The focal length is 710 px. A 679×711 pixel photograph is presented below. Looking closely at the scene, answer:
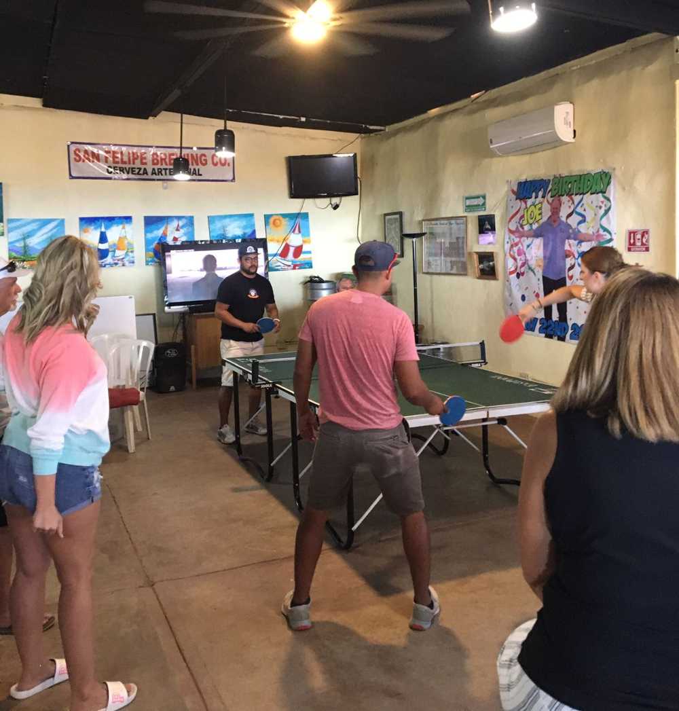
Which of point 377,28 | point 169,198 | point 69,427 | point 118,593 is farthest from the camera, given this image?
point 169,198

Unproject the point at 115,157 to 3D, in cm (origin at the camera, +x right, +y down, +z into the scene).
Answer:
(-257, -227, 812)

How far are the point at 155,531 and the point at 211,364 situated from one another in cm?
426

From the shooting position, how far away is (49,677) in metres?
2.59

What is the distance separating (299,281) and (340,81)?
302 cm

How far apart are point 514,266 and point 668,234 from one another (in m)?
1.81

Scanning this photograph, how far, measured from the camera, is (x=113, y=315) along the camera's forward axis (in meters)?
6.61

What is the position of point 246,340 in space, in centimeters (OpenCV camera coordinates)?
(-77, -12, 586)

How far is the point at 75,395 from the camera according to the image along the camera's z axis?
206 centimetres

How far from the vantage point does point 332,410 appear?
2.86 m

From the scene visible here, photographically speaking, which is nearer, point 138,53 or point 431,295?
point 138,53

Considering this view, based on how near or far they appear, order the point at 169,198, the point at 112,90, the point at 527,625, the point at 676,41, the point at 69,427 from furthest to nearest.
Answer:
the point at 169,198, the point at 112,90, the point at 676,41, the point at 69,427, the point at 527,625

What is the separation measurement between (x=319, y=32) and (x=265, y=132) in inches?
211

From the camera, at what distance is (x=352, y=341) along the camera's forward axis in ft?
9.09

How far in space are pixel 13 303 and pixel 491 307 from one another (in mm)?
5283

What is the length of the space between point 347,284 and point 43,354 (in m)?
3.64

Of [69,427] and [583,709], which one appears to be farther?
[69,427]

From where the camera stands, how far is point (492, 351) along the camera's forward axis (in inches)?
284

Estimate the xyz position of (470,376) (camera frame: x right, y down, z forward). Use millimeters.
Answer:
(847, 136, 4594)

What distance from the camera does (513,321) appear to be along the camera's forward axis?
4168 mm

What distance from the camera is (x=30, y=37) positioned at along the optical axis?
5.65 m

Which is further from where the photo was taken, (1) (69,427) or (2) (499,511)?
(2) (499,511)

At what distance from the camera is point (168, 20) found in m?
5.09
